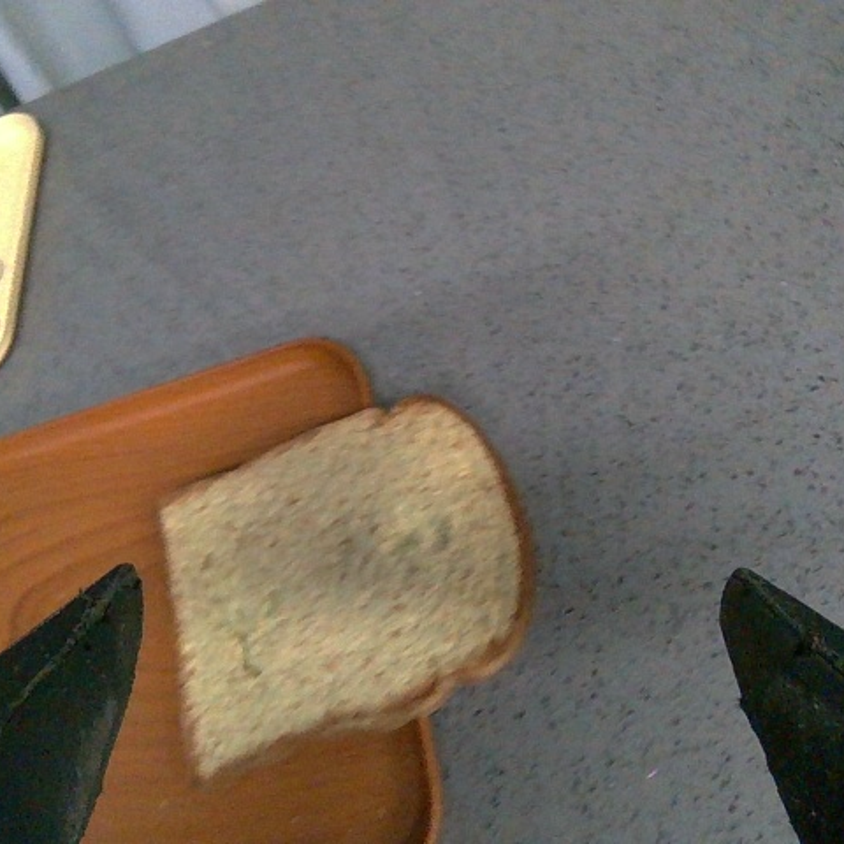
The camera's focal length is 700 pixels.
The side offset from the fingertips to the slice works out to 0.02 m left.
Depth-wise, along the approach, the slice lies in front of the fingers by 0.12 m.
